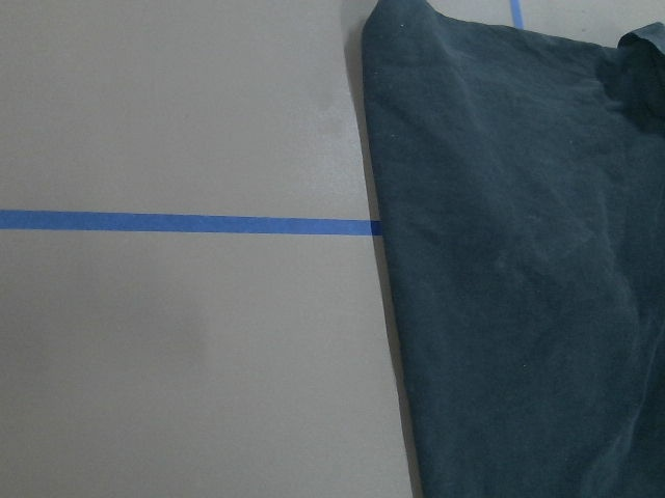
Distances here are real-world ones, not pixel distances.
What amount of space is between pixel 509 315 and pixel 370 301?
95 millimetres

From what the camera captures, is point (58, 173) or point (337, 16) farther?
point (337, 16)

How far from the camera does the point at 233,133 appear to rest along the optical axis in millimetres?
290

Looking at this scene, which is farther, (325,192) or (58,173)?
(325,192)

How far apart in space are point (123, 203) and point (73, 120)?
53 millimetres

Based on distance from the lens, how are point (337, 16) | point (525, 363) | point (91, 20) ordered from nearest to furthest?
point (91, 20), point (525, 363), point (337, 16)

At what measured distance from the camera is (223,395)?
0.255 m

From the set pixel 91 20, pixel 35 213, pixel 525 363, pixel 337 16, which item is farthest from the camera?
pixel 337 16

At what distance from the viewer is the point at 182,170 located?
0.900 feet

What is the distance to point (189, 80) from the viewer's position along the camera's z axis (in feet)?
0.945

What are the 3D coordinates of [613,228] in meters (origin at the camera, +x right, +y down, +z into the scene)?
(0.209, -0.017, 0.360)

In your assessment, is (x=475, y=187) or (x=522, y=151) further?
(x=522, y=151)

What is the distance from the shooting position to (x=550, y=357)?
32.1 centimetres

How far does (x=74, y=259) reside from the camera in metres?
0.245

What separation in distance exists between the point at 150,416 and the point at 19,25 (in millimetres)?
222

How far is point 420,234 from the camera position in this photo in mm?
306

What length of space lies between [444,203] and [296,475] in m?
0.185

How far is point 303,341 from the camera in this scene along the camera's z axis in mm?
276

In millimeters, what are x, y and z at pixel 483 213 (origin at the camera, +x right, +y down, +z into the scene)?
(99, -25, 319)

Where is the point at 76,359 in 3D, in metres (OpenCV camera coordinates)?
(-0.125, 0.053, 0.236)

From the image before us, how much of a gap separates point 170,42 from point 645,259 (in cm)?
37.0

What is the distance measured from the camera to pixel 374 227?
12.13 inches

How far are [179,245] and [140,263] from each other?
0.022 m
